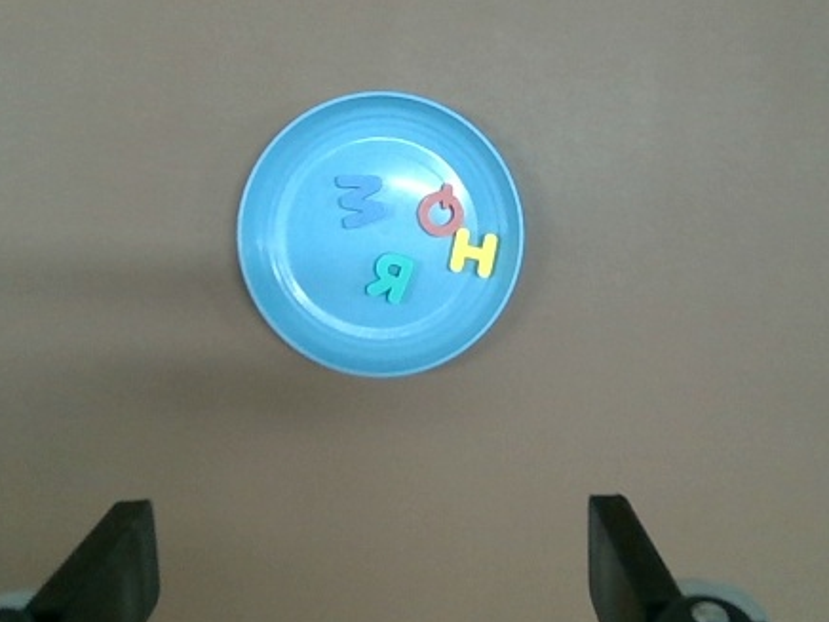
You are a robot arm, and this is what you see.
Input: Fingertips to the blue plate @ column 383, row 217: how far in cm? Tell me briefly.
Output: Around 37.3 centimeters, I'd say.
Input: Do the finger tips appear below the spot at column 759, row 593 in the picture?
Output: No.
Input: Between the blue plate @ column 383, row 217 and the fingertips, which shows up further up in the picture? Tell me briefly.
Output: In the picture, the blue plate @ column 383, row 217 appears further up.
